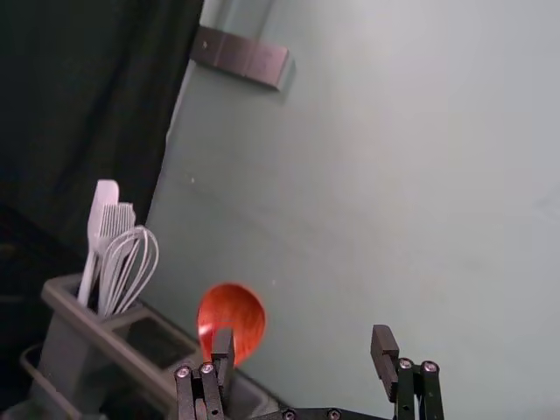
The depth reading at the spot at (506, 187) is 65 centimetres.
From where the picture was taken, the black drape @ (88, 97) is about 78 centimetres away.
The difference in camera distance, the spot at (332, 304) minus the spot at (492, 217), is 13 centimetres.
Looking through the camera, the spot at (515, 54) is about 63 centimetres away.
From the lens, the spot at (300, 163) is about 81 centimetres away.
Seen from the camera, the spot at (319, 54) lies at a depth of 78 centimetres.
